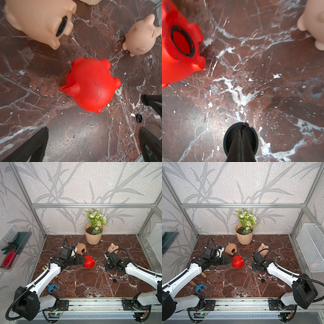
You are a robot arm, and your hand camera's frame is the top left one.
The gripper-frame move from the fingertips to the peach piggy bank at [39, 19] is 86 millimeters left, 104 millimeters up and 110 millimeters forward.
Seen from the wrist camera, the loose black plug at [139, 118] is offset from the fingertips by 192 millimeters right.
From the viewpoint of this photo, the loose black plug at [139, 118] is 372 millimeters away.
